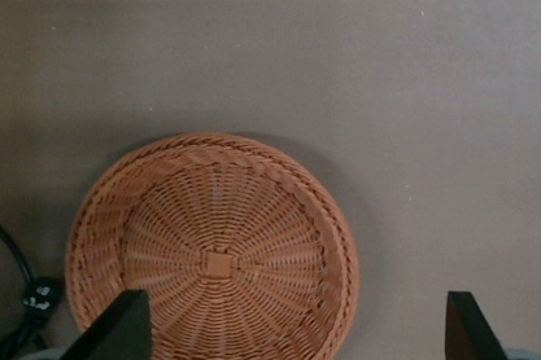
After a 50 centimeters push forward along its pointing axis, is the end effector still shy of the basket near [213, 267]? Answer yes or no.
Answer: no
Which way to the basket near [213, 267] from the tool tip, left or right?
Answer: left
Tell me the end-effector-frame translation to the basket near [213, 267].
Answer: left by 12.0 centimeters, then down by 14.6 centimeters, then forward by 35.1 centimeters
